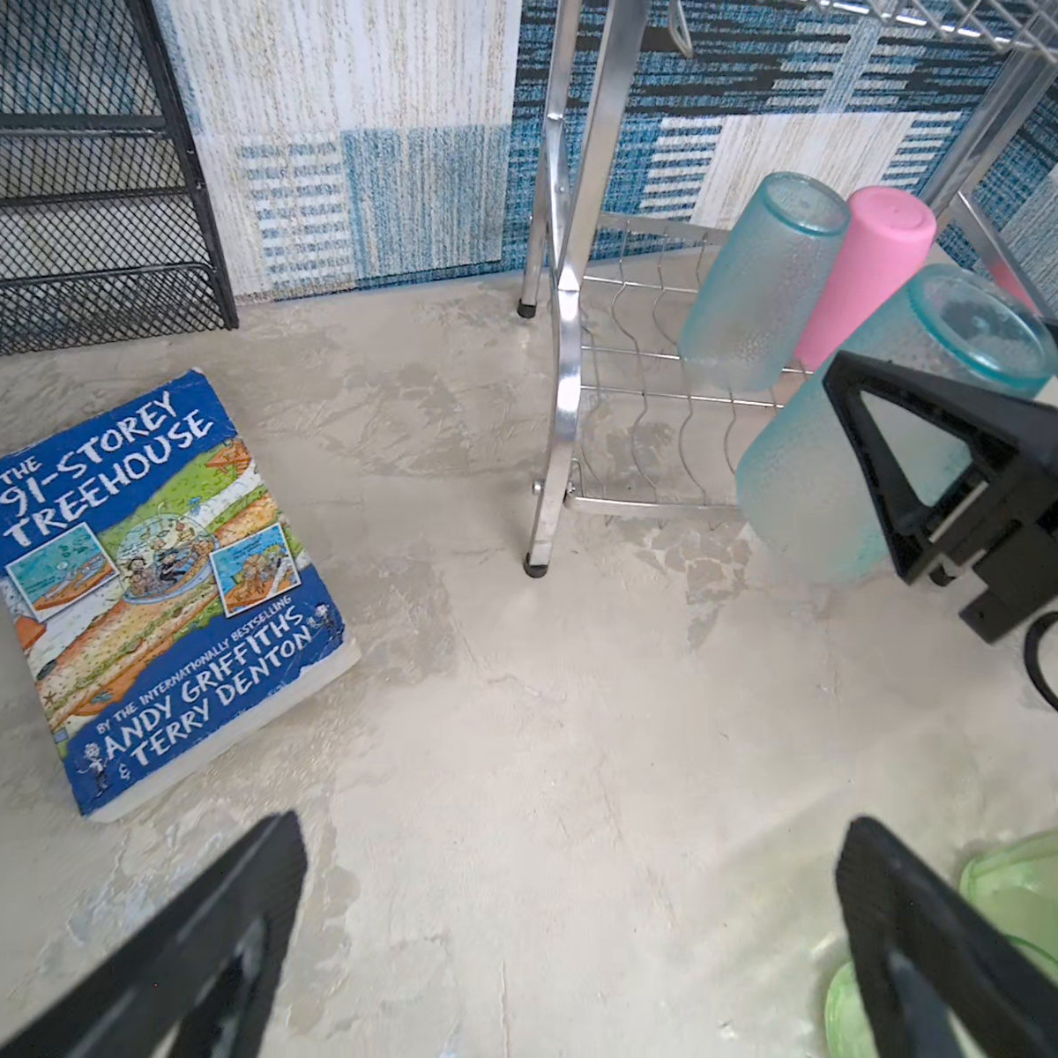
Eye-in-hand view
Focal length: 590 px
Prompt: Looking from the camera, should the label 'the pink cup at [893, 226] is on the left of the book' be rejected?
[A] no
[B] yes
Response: B

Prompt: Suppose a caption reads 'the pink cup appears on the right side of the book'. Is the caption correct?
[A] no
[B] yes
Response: B

